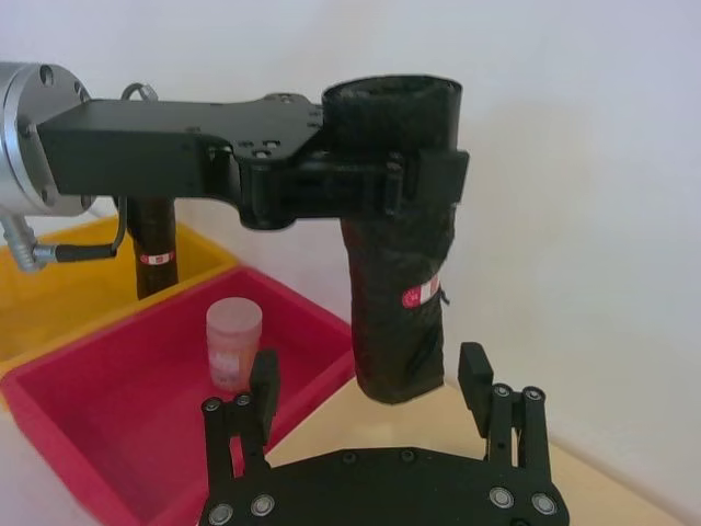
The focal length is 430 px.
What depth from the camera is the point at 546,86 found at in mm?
262

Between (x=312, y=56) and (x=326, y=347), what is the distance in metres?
0.265

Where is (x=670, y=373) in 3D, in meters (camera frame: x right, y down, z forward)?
(0.203, 0.070, 0.271)

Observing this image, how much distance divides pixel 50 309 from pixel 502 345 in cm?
46.4

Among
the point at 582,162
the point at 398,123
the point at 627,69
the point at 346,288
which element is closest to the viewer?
the point at 398,123

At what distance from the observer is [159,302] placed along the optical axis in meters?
0.402

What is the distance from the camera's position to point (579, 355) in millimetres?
304

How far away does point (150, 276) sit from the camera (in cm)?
45.5

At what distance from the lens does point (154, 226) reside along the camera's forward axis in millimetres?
424

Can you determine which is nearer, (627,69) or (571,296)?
(627,69)

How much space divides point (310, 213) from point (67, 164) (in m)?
0.086

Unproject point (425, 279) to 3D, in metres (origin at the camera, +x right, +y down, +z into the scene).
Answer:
(0.031, 0.007, 0.181)

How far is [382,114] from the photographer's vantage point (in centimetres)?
14.0

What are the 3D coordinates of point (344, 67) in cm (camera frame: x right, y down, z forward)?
(-0.6, -15.3, 33.4)

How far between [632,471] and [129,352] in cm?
41.6

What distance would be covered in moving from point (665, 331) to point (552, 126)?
0.481 ft

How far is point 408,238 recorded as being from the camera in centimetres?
16.5

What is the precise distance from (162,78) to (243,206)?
39.8 cm

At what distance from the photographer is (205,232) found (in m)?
0.510

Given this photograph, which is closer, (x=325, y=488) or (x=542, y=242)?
(x=325, y=488)

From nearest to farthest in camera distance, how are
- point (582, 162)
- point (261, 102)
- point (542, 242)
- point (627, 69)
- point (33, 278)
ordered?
point (261, 102)
point (627, 69)
point (582, 162)
point (542, 242)
point (33, 278)

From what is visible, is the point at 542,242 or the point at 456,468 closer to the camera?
the point at 456,468

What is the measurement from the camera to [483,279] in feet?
1.078
